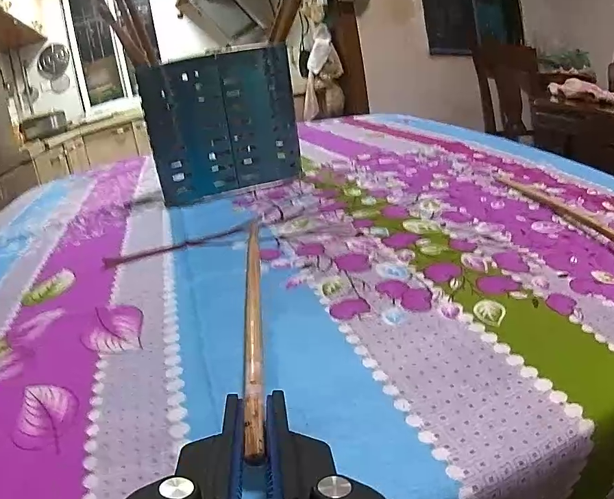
Which object lies further away from the lens, the point at [55, 4] or the point at [248, 487]?
The point at [55, 4]

If I'm looking through this camera, how far away is the point at [14, 458] in centimeters? Round it. Say it as you would aloud.
Twelve centimetres

Of the point at [453, 323] and the point at [139, 130], which has the smaller depth?
The point at [453, 323]

What's the distance from my viewpoint to the point at [286, 242] in centimeters? Round it. Say it as you would aloud.
Twenty-nine centimetres

What distance is the point at [26, 18] from the camera at in centimeters? Round it. Say it as you would aloud.
Two hundred twelve centimetres

Please give distance of the point at [286, 242] from the point at [14, 458]. In centimeters, please. Round it. Say it as you would aloud.
Twenty-one centimetres

